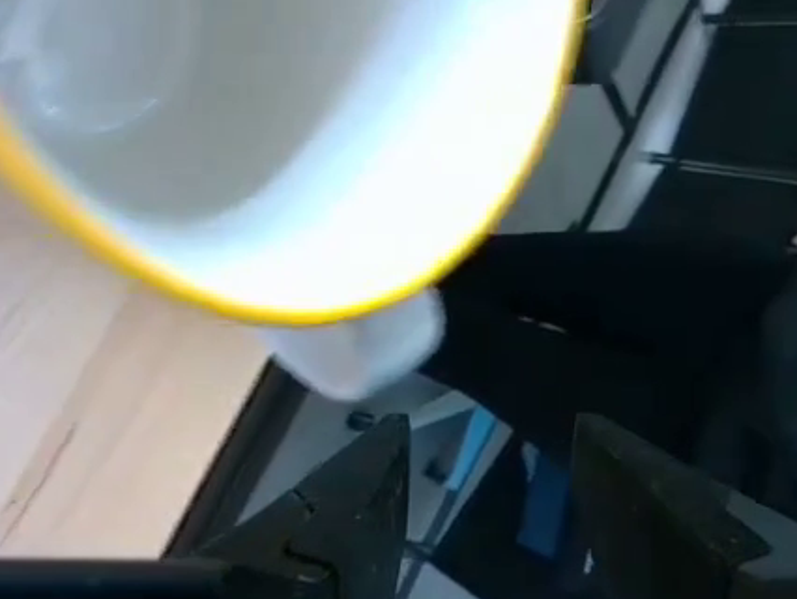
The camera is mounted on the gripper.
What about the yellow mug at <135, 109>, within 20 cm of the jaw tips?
Yes.
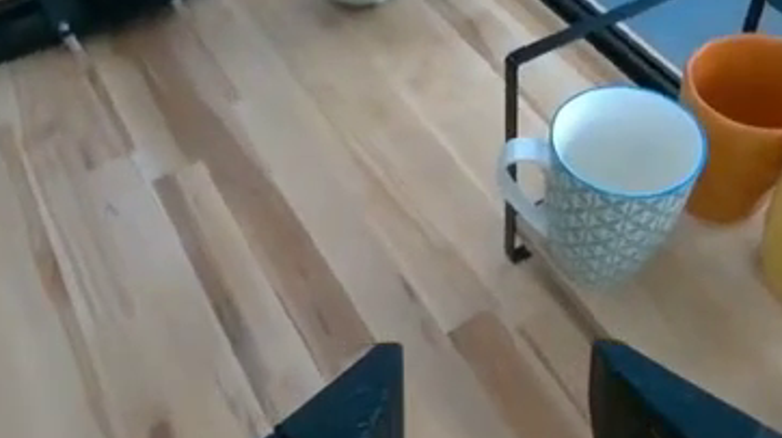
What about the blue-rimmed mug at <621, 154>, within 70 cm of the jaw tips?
Yes.
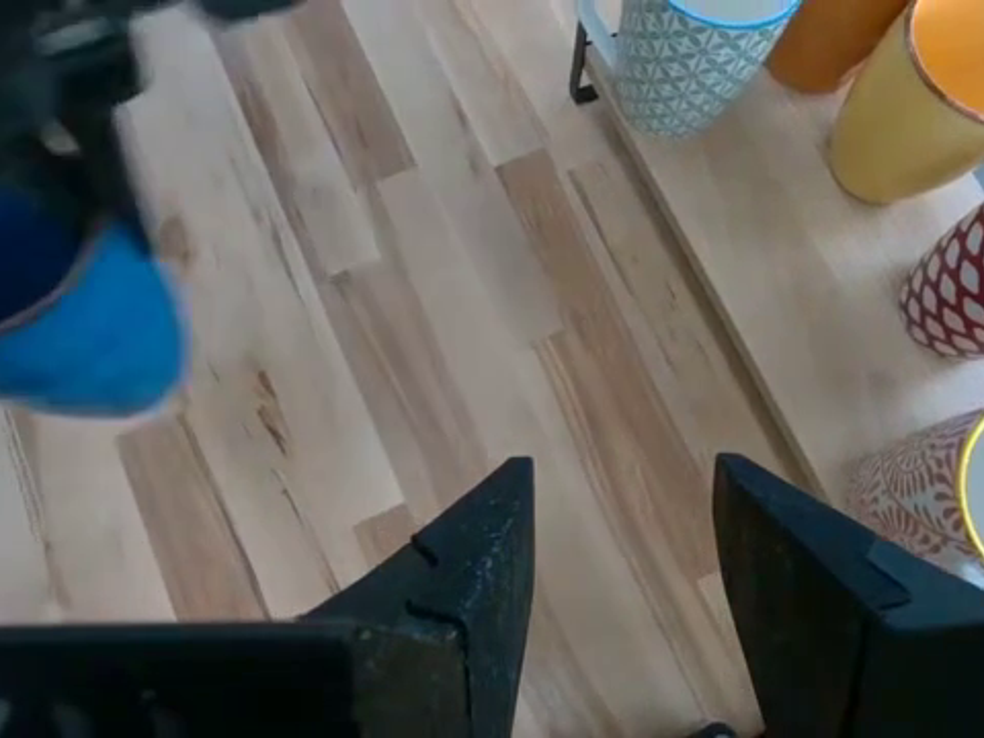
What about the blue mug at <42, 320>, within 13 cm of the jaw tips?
No.
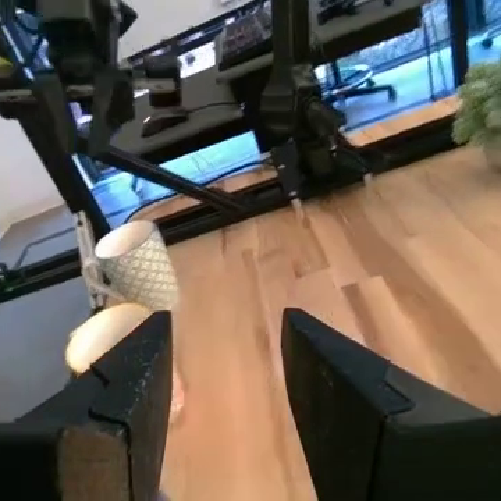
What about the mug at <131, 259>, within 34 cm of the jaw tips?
No.
